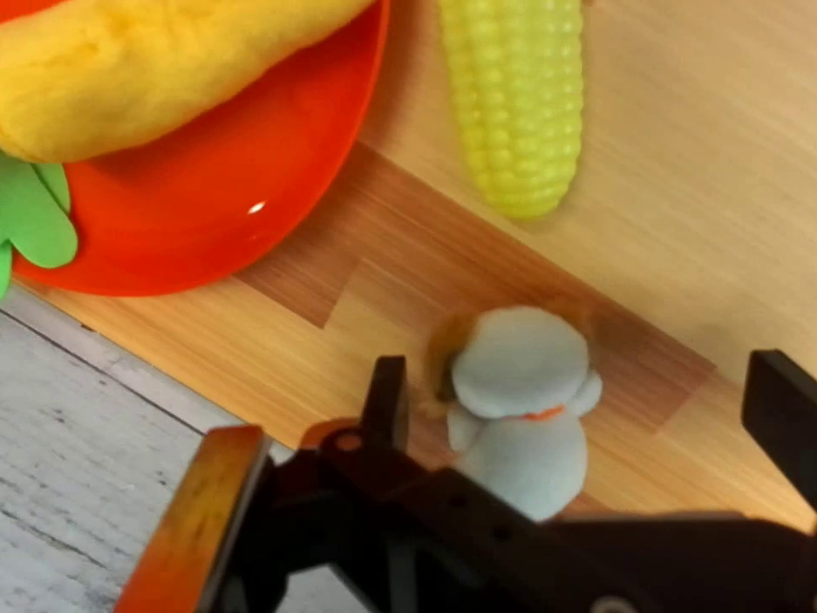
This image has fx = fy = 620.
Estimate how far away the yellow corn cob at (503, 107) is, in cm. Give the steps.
Actual size: about 3.2 cm
Endpoints: (455, 108), (582, 107)
Size in pixels = sqrt((582 - 455)^2 + (108 - 107)^2) = 127 px
Distance = focal length * actual size / size in pixels = 620 * 3.2 / 127 = 15.6 cm
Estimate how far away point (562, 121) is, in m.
0.155
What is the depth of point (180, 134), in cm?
18.6
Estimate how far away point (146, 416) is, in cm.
20.8
